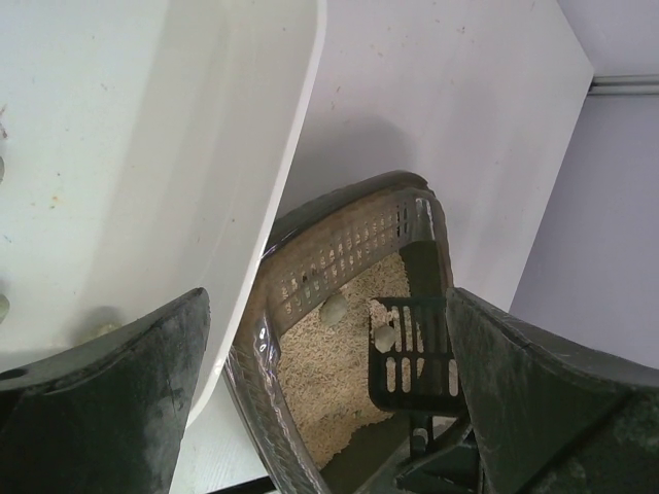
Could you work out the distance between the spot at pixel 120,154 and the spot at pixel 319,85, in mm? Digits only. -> 178
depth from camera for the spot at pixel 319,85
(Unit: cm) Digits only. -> 35.5
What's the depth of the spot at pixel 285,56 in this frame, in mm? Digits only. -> 268
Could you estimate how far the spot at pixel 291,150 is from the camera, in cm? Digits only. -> 26.4
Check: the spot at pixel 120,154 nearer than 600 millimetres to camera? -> Yep
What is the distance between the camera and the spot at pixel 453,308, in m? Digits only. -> 0.141
